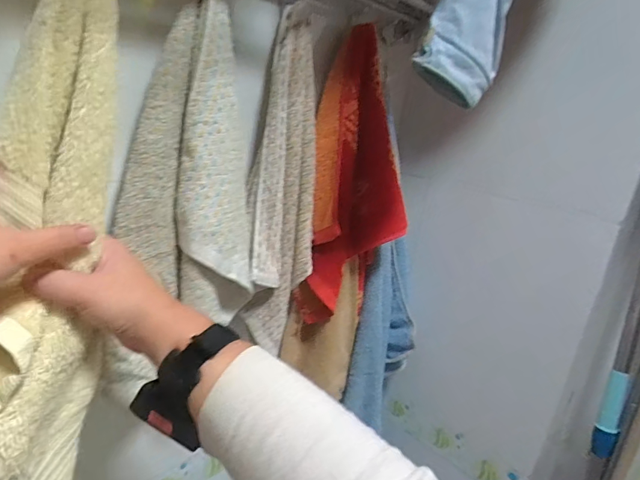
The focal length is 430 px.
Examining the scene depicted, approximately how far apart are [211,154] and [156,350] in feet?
0.66

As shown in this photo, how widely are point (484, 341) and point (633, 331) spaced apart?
0.766 feet

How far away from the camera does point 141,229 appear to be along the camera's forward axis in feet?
1.43

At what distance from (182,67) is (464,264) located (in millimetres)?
583

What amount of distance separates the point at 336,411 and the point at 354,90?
1.412 ft

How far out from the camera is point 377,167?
2.029 feet

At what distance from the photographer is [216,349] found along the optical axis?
33.1 centimetres

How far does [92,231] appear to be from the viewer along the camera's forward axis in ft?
1.07

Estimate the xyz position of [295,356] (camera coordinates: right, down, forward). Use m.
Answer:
(-0.042, 0.198, 0.725)

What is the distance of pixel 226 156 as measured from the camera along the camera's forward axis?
1.451ft

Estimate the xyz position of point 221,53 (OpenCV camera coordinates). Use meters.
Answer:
(-0.099, -0.187, 0.426)

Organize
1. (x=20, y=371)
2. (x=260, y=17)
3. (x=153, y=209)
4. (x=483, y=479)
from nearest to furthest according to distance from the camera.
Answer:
(x=20, y=371) → (x=153, y=209) → (x=260, y=17) → (x=483, y=479)

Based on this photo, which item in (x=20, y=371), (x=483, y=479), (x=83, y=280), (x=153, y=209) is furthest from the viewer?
(x=483, y=479)

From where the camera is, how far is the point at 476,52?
39.6 centimetres

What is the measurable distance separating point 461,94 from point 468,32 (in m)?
0.05

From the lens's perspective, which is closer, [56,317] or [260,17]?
[56,317]

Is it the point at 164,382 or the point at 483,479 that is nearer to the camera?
the point at 164,382

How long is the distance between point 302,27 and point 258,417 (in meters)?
0.43

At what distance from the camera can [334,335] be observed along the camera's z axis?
2.301ft

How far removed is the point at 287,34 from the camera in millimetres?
506

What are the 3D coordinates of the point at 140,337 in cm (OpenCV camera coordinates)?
(-14.1, 7.6, 33.4)

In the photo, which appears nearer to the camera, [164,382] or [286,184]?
[164,382]

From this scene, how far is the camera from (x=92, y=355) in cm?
36.9
